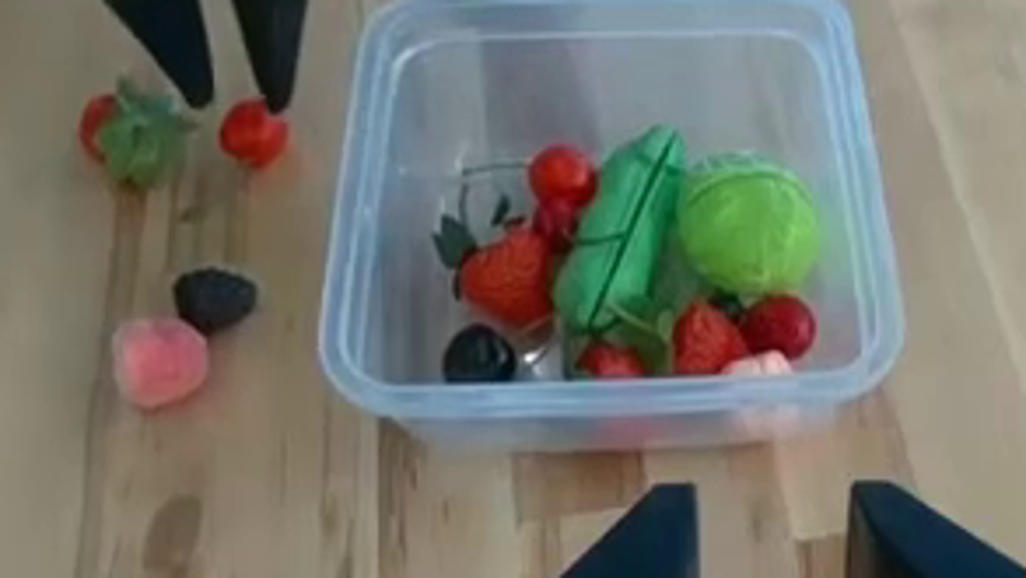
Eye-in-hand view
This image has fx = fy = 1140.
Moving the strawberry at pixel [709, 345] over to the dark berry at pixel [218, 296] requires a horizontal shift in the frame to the left.
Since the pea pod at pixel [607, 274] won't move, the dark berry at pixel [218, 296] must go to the right in the image to meet it.
